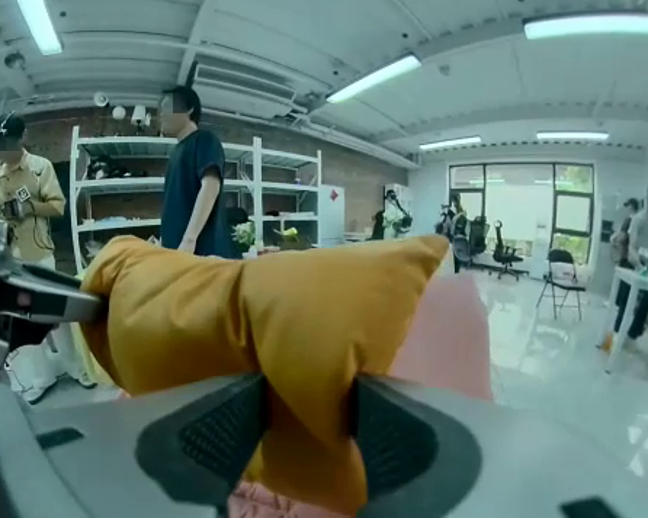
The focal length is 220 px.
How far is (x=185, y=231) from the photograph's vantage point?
0.924 meters

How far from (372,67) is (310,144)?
1.629 meters

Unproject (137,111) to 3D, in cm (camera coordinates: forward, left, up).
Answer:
(147.8, 178.4, 145.5)

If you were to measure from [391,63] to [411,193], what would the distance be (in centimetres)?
398.9

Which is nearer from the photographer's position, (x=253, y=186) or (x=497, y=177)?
(x=253, y=186)

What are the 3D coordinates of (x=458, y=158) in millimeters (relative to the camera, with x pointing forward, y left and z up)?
(4496, -3157, 2337)

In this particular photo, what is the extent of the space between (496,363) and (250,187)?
116.18 inches

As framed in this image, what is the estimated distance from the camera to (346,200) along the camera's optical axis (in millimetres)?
4202

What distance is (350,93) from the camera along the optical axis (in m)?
2.212

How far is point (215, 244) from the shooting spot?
3.209 feet

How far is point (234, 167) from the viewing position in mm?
2734

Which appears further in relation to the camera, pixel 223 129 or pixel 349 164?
pixel 349 164

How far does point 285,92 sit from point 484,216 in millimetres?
4669

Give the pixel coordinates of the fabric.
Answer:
(279, 311)

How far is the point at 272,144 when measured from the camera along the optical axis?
306.9 cm

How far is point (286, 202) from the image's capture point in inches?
131.18

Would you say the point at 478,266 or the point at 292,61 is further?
the point at 478,266

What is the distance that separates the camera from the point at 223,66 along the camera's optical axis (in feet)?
5.722
